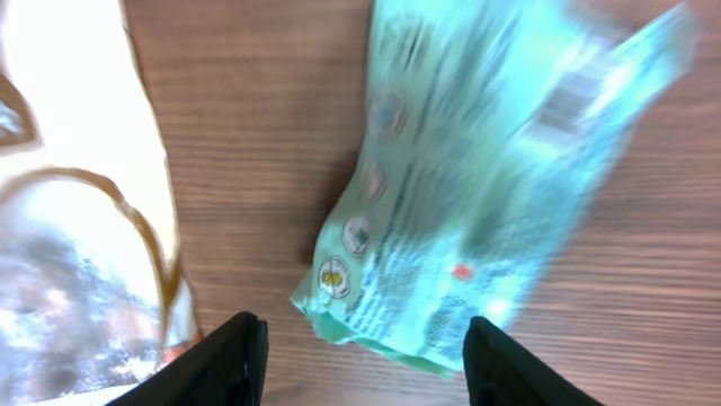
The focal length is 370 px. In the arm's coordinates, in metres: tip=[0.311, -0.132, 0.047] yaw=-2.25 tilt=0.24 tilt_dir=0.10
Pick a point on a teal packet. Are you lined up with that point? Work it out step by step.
Teal packet: pixel (514, 84)
Spot straight below the gripper: (370, 290)
Gap right in the image ≈ 0.037 m
Gap up in the image ≈ 0.063 m
Image right, in the arm's axes = (cos(yaw), sin(yaw)) = (cos(-2.25), sin(-2.25)) = (-0.628, -0.778)
Image up, in the arm's axes = (-sin(yaw), cos(yaw)) = (0.778, -0.628)
Move = gap right × image right + gap up × image up = 0.037 × (-0.628, -0.778) + 0.063 × (0.778, -0.628) = (0.026, -0.068) m
Target = tip + move = (0.311, -0.132) + (0.026, -0.068) = (0.337, -0.200) m
Length of the move = √(0.026² + (-0.068)²) = 0.073 m
Lined up (within 0.02 m)? 0.073 ≥ 0.02, so no
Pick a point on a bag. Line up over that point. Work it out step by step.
Bag: pixel (98, 317)
Spot straight below the gripper: (370, 290)
Gap right in the image ≈ -0.118 m
Gap up in the image ≈ -0.031 m
Image right, in the arm's axes = (cos(yaw), sin(yaw)) = (cos(-2.25), sin(-2.25)) = (-0.628, -0.778)
Image up, in the arm's axes = (-sin(yaw), cos(yaw)) = (0.778, -0.628)
Move = gap right × image right + gap up × image up = -0.118 × (-0.628, -0.778) + (-0.031) × (0.778, -0.628) = (0.050, 0.111) m
Target = tip + move = (0.311, -0.132) + (0.050, 0.111) = (0.361, -0.021) m
Length of the move = √(0.050² + 0.111²) = 0.122 m
Lined up already (within 0.02 m)? 0.122 ≥ 0.02, so no
